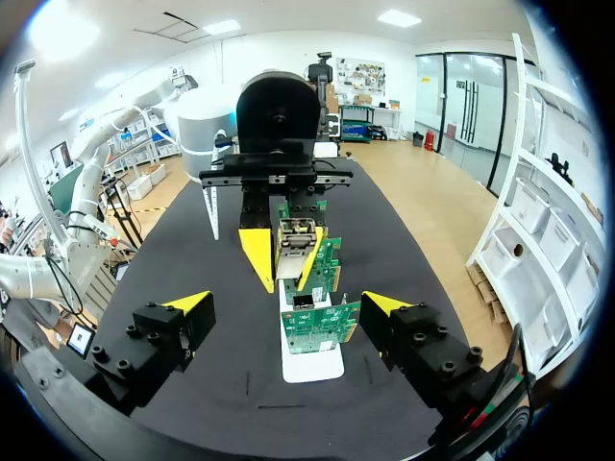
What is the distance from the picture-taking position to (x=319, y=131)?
2437 mm

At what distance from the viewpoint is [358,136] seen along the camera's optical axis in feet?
11.537

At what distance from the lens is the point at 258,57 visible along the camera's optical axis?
2.987 metres

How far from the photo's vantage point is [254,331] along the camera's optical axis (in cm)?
26.5

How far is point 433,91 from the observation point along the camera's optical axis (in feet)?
9.458

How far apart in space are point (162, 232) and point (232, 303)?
327mm

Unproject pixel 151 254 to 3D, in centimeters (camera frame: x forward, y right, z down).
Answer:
(40.7, -35.5, 7.4)

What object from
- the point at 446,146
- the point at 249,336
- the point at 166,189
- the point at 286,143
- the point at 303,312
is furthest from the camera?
the point at 446,146

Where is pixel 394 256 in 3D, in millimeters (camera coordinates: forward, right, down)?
(362, 195, 64)

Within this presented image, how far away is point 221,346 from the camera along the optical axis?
0.800 feet

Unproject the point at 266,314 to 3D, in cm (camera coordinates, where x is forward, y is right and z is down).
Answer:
(29.0, -4.4, 13.9)

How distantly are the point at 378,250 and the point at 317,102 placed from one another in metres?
0.320

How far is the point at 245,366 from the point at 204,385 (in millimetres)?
70

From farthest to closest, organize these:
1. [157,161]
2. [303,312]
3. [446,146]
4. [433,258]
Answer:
1. [157,161]
2. [446,146]
3. [433,258]
4. [303,312]

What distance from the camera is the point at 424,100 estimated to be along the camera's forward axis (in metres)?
3.275

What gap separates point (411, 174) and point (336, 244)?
278.2 centimetres

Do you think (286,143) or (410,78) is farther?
(410,78)

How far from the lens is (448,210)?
1706mm

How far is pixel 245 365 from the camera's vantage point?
22.2cm

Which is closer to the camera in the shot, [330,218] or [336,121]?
[330,218]

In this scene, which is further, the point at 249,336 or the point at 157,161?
the point at 157,161

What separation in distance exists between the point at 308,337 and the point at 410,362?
0.145 m

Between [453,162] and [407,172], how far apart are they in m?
1.521
